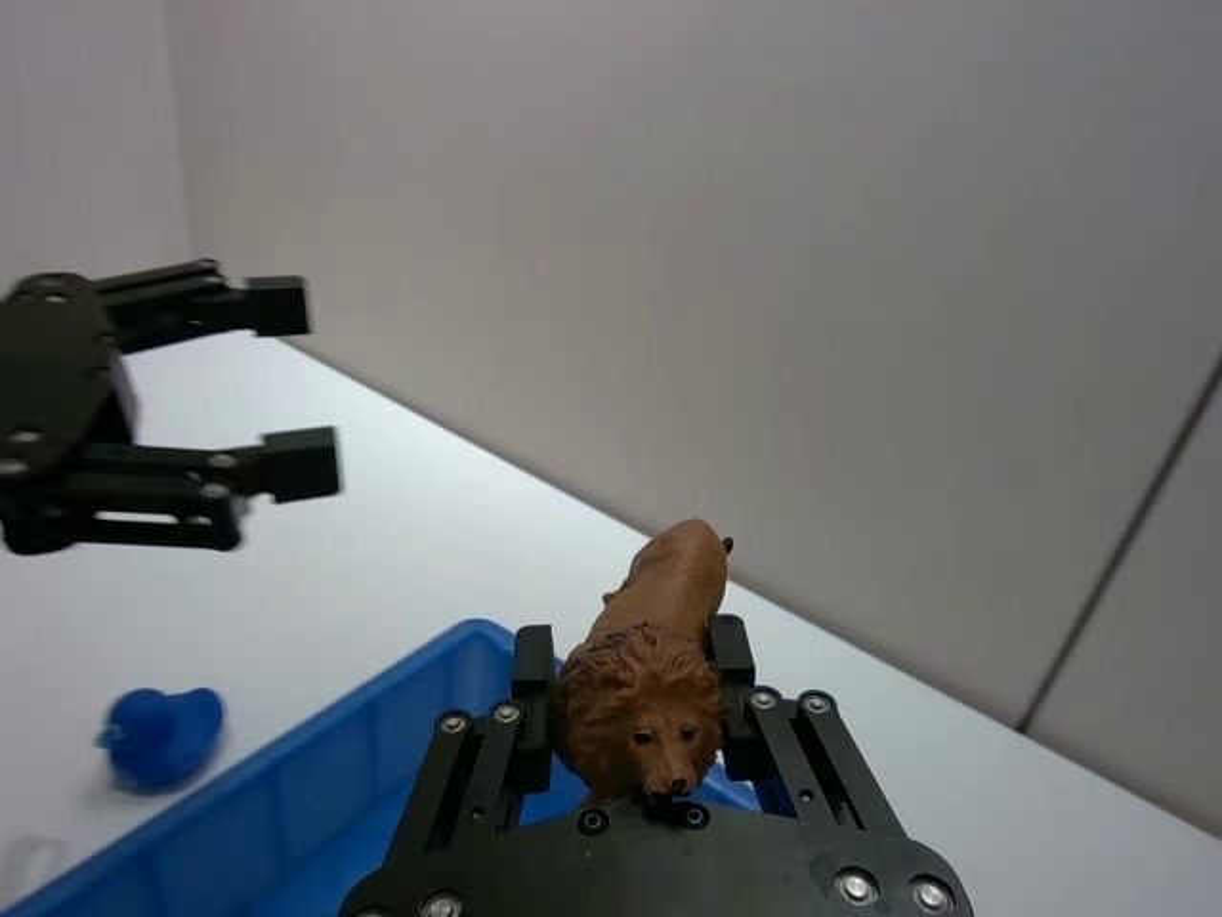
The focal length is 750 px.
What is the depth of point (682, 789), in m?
0.12
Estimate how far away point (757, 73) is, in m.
0.45
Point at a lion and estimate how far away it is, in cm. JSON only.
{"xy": [640, 669], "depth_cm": 14.1}
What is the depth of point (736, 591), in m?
0.54
